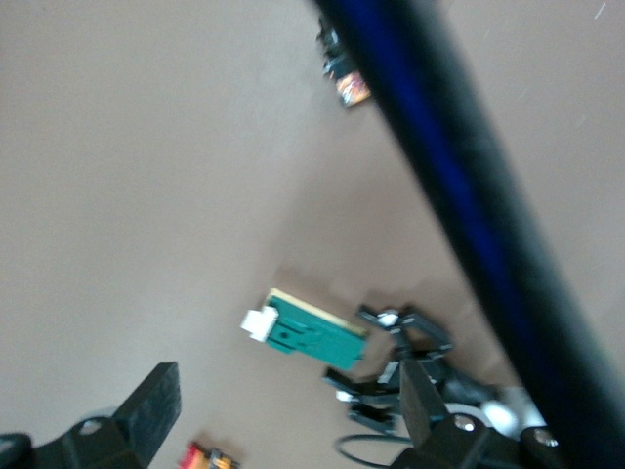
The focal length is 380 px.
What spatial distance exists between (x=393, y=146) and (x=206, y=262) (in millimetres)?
234

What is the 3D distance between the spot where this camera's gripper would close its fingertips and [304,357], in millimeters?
304

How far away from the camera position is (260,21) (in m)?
0.340

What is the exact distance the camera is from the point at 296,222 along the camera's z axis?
400mm

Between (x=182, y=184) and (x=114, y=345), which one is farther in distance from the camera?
(x=114, y=345)

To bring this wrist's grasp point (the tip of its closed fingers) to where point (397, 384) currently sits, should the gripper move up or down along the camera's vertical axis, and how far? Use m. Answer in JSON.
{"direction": "down", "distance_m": 0.112}

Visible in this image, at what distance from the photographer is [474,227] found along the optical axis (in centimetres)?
15.8

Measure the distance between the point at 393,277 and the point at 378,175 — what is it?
11.5cm

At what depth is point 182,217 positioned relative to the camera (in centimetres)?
40.3

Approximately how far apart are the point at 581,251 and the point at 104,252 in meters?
0.520

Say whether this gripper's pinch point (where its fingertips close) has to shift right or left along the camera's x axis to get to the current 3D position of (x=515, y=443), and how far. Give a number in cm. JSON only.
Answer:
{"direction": "right", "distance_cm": 6.6}

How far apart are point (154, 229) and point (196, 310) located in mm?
105

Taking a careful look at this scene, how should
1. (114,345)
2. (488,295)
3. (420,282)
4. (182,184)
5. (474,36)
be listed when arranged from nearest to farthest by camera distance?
(488,295) < (474,36) < (182,184) < (420,282) < (114,345)

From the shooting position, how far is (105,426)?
10.7 centimetres

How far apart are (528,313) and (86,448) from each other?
0.562 feet

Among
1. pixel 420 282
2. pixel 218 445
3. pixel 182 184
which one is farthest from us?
pixel 218 445

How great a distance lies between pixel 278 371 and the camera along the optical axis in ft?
1.522

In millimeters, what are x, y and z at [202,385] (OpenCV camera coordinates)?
(-142, 189, 476)

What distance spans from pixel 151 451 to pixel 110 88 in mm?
352

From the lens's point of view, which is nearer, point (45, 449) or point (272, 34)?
point (45, 449)

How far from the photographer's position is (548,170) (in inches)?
14.68

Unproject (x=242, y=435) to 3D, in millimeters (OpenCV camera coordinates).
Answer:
(-96, 266, 500)

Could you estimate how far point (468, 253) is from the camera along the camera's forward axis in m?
0.163

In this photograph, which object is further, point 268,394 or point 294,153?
point 268,394

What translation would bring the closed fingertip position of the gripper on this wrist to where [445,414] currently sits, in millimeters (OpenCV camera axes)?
(50, -6, -51)

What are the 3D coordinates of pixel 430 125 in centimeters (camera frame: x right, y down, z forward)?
(4.7, -4.6, 15.5)

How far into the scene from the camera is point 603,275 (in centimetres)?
40.6
